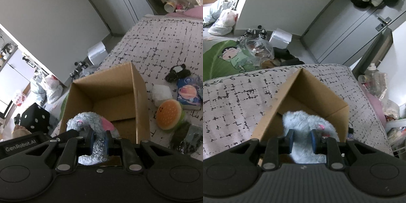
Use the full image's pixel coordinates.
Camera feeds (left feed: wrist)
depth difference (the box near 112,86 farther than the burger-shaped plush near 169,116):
0.09 meters
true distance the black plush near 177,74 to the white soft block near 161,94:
0.07 meters
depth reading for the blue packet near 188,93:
0.19 meters
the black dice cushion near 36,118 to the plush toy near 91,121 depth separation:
0.87 meters
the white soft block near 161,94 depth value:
0.23 meters
